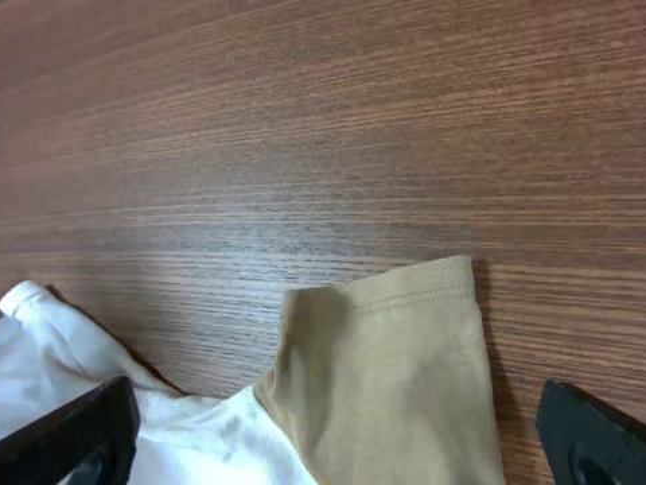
how far behind the surface at (556, 42), depth-wise, is the surface at (253, 73)?
Roughly 7.2 centimetres
Distance of the surface at (573, 43) from the lens?
Roughly 14.9 centimetres
Tell me the distance from the viewpoint to the surface at (450, 257).
Roughly 14.7 centimetres
What is the depth value of the surface at (257, 426)?
Roughly 16.8 centimetres
If I'm looking through this camera, how far away is the surface at (467, 330)?
Roughly 14.3 centimetres
